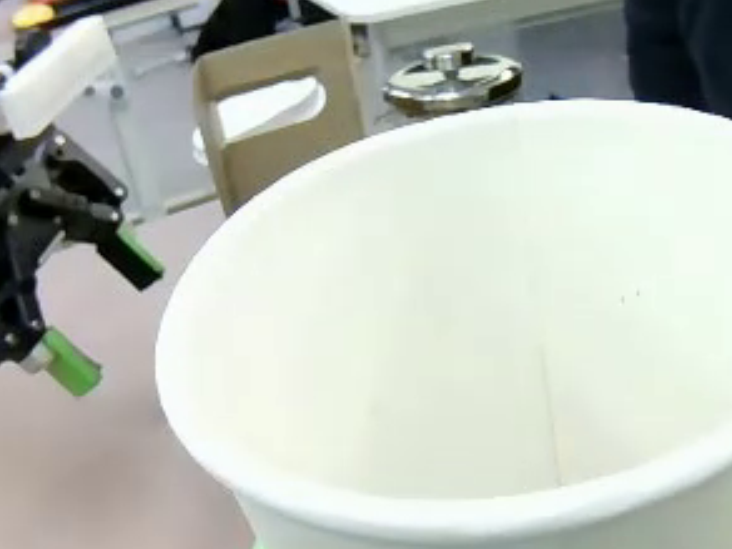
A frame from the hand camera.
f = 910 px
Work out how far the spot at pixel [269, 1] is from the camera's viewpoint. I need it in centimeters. Roughly 479 centimeters
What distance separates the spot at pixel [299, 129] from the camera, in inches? Roughly 20 inches
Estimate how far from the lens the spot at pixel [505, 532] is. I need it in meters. Roughly 0.07 meters
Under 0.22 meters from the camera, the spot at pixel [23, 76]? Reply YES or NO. NO
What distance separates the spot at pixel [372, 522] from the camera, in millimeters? Roughly 75 millimeters
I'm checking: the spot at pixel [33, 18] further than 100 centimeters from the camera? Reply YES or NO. YES
